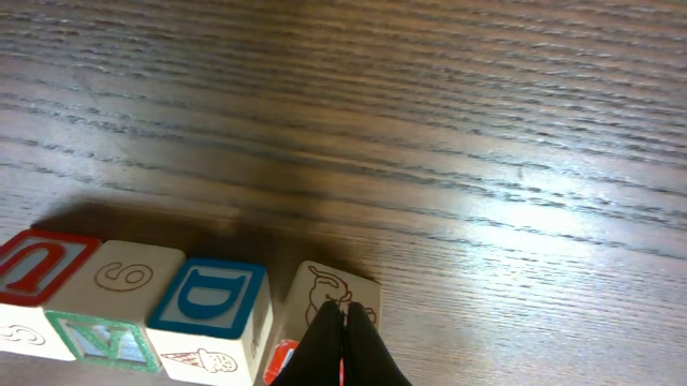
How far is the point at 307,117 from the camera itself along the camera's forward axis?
0.090 metres

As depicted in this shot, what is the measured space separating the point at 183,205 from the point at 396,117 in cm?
7.3

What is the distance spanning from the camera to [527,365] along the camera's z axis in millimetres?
141

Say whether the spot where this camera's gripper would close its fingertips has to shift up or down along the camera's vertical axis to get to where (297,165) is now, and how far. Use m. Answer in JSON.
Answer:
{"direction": "up", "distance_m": 0.042}

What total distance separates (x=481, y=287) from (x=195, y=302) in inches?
3.64

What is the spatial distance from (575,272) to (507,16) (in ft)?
0.273

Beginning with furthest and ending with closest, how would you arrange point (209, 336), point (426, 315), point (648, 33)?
point (426, 315)
point (209, 336)
point (648, 33)

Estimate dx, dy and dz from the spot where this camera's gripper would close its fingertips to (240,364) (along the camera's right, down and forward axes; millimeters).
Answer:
(-29, 16, 8)

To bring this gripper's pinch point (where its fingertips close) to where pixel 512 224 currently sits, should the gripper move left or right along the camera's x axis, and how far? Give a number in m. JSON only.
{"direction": "right", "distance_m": 0.051}

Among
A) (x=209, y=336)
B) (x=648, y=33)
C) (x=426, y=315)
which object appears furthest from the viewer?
(x=426, y=315)

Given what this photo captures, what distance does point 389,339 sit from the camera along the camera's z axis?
141 millimetres

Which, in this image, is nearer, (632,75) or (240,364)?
(632,75)

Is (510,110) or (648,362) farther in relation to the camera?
(648,362)

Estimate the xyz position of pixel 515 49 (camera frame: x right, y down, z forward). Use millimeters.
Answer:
(38, -31, 75)

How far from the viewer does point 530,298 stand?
0.118m

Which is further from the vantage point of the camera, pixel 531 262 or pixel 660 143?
pixel 531 262

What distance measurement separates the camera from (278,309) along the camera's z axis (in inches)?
5.26

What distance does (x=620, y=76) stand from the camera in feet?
0.248

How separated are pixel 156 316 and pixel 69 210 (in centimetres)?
5.4

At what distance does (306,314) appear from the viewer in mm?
102

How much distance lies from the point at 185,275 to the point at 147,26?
0.073 meters

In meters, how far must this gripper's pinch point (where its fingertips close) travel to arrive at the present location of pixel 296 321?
0.013

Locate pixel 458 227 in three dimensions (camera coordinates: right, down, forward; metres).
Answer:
(0.036, 0.011, 0.105)

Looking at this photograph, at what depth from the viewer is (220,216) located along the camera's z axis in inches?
4.43

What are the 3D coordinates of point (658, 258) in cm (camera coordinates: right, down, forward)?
(9.5, 2.0, 10.3)

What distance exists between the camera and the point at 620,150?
3.36 inches
